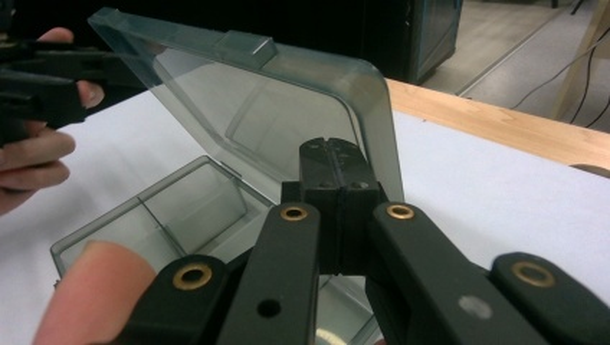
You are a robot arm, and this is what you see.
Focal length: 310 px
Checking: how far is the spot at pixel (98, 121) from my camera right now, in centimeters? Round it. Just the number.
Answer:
45
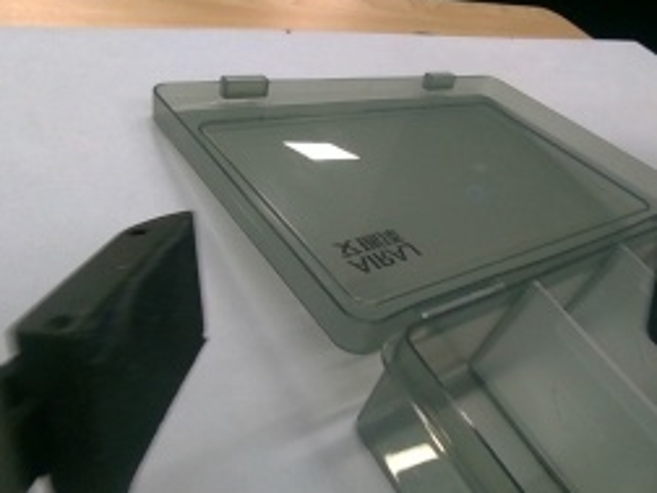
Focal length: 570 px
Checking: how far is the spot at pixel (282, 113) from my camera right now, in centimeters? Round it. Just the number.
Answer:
25
